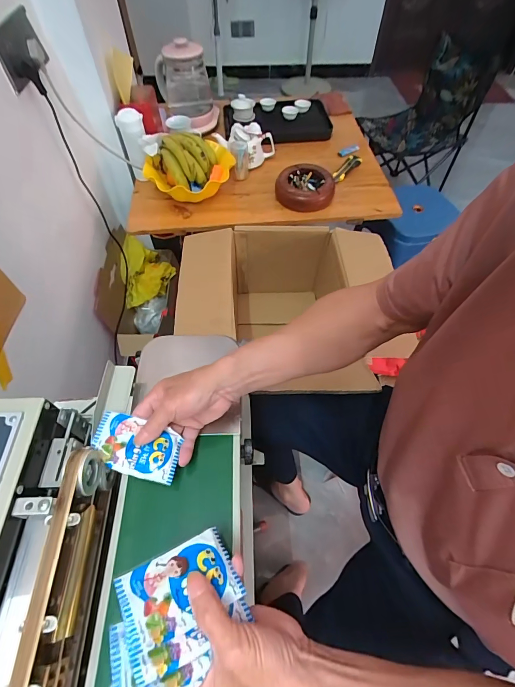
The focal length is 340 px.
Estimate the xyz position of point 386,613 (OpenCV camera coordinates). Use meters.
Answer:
(0.179, 0.374, 0.470)

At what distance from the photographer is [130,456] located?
1.342 feet

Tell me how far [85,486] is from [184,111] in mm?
1296

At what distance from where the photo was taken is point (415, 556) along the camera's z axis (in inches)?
15.03

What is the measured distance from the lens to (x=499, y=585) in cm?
23.8

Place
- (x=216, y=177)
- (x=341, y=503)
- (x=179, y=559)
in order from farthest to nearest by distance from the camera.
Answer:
(x=341, y=503)
(x=216, y=177)
(x=179, y=559)

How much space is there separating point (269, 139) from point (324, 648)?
3.924 ft

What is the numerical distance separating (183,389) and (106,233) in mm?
794

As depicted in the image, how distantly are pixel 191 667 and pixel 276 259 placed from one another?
33.35 inches

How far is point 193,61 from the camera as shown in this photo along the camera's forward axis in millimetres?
997

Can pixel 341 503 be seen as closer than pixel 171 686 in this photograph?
No

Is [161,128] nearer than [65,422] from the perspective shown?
No

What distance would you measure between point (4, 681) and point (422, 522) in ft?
1.28

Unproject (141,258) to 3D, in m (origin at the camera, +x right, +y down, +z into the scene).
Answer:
(-0.398, -0.290, 1.166)

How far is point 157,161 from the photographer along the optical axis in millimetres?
944

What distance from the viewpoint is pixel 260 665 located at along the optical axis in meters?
0.27

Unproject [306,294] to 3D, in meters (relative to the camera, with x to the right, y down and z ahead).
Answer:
(0.155, -0.154, 1.069)

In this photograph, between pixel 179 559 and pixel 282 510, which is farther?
pixel 282 510

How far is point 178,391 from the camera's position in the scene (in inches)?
15.83

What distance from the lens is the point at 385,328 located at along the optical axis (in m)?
0.44

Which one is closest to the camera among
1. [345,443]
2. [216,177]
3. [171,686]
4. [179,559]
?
[171,686]

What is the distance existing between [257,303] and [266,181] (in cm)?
38.3

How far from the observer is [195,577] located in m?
0.30
